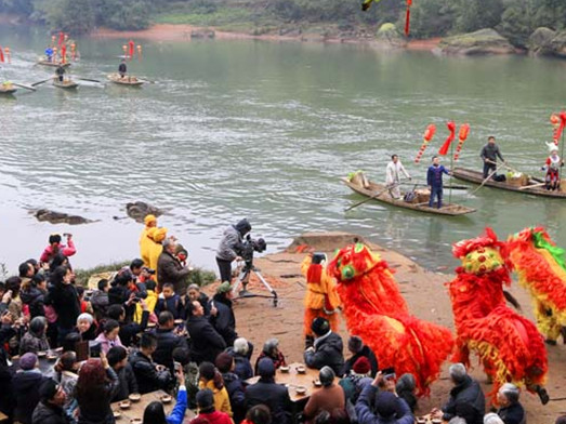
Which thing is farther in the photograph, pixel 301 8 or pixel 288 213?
pixel 301 8

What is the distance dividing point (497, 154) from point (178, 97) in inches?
700

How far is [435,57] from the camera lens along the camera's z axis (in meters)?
50.0

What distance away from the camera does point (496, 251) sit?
8.53 m

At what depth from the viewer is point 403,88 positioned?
3715 centimetres

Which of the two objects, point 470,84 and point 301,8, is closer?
point 470,84

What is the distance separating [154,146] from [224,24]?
43.8m

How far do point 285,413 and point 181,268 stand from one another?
3.90 metres

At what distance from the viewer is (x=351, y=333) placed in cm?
835

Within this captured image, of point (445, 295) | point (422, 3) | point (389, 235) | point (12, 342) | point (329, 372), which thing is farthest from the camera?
point (422, 3)

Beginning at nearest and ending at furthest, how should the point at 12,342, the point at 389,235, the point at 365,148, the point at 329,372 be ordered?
the point at 329,372 → the point at 12,342 → the point at 389,235 → the point at 365,148

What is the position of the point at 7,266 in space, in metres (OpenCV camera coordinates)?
(-4.69, 0.92, 15.39)

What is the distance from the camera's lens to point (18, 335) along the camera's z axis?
25.4 ft

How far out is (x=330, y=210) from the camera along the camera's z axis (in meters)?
18.5

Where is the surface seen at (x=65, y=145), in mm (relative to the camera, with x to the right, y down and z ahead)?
(-6190, -1913, 25470)

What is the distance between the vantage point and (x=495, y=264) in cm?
836

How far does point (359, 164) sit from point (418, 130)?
5604 millimetres

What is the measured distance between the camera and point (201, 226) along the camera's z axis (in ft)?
58.1

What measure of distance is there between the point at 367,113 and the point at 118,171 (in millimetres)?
11225

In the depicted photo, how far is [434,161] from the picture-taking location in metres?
17.1

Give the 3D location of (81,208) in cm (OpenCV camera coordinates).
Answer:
(-429, -9, 1914)

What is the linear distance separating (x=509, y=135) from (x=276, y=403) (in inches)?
838

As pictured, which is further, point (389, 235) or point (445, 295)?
point (389, 235)
